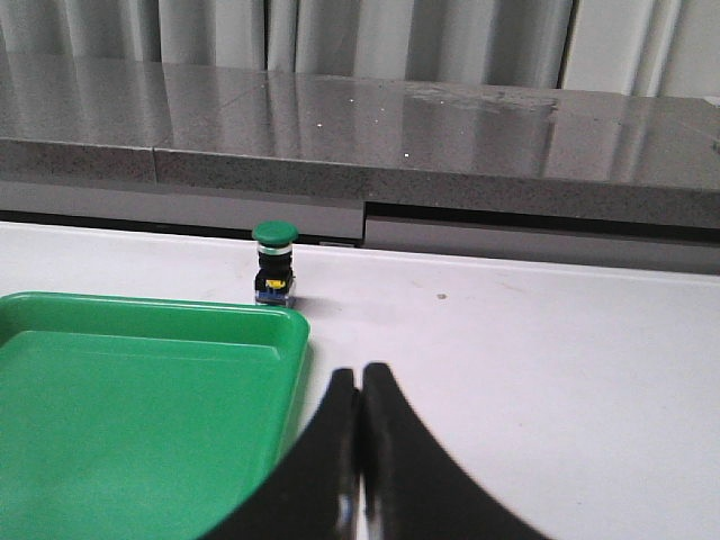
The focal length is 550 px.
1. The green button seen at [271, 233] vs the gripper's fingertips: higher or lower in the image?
higher
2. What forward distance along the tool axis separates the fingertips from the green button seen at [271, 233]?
~0.336 meters
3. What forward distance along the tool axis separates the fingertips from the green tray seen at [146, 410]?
~0.218 meters
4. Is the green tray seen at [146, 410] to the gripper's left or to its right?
left
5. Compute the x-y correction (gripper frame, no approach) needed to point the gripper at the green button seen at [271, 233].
0.072 meters left, then 0.070 meters down
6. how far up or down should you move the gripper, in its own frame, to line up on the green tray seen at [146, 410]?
0.157 meters down
